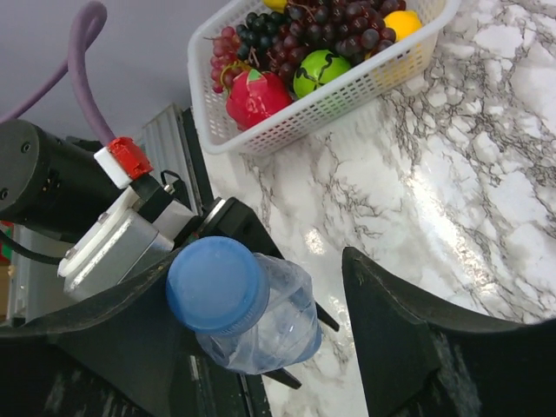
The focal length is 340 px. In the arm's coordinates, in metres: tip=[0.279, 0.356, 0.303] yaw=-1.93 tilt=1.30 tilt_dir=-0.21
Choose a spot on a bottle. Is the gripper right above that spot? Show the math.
Bottle: pixel (246, 303)
Spot straight below the gripper: (276, 259)
Error right in the image ≈ 0.015 m (measured in the arm's xy plane; from this camera angle, the point appears left of the landing spot)
Error up in the image ≈ -0.026 m
Image right, in the arm's axes = (cos(yaw), sin(yaw)) = (cos(-1.93), sin(-1.93)) = (-0.352, -0.936)
Image up, in the arm's axes = (-sin(yaw), cos(yaw)) = (0.936, -0.352)
Move = error right × image right + error up × image up = 0.015 × (-0.352, -0.936) + (-0.026) × (0.936, -0.352) = (-0.030, -0.005) m
New position = tip + move = (0.279, 0.356) + (-0.030, -0.005) = (0.249, 0.351) m
Length of the move = √((-0.030)² + (-0.005)²) = 0.030 m
Lined up (within 0.02 m)? 0.030 ≥ 0.02, so no
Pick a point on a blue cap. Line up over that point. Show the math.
Blue cap: pixel (217, 284)
Spot straight below the gripper: (276, 259)
Error right in the image ≈ 0.006 m (measured in the arm's xy plane; from this camera angle, the point appears left of the landing spot)
Error up in the image ≈ -0.020 m
Image right, in the arm's axes = (cos(yaw), sin(yaw)) = (cos(-1.93), sin(-1.93)) = (-0.352, -0.936)
Image up, in the arm's axes = (-sin(yaw), cos(yaw)) = (0.936, -0.352)
Move = error right × image right + error up × image up = 0.006 × (-0.352, -0.936) + (-0.020) × (0.936, -0.352) = (-0.021, 0.001) m
New position = tip + move = (0.279, 0.356) + (-0.021, 0.001) = (0.258, 0.357) m
Length of the move = √((-0.021)² + 0.001²) = 0.021 m
Already lined up (within 0.02 m)? 0.021 ≥ 0.02, so no
